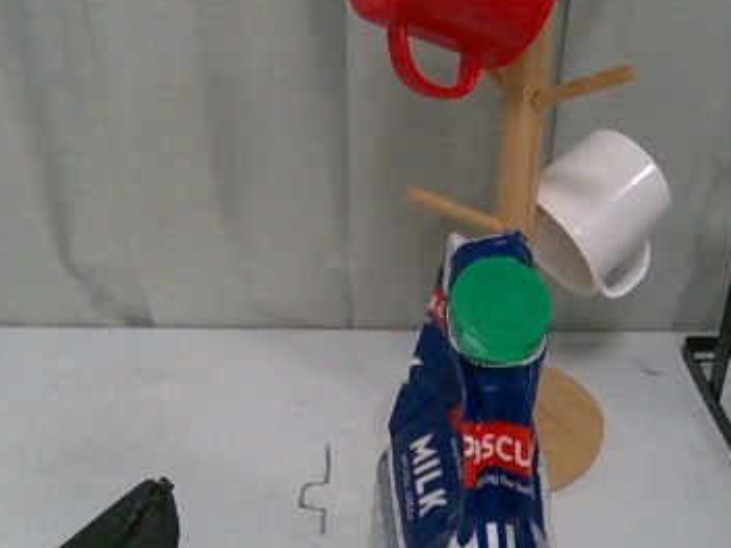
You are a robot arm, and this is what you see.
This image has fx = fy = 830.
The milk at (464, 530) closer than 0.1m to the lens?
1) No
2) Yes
1)
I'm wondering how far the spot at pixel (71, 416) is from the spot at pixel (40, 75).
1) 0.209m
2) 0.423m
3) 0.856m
1)
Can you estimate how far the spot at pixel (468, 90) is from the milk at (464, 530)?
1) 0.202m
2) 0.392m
1)
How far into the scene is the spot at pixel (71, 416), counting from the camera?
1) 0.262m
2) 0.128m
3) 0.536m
3)
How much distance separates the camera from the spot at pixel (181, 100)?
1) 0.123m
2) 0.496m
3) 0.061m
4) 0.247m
2)
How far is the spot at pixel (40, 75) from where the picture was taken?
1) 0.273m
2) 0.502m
2)
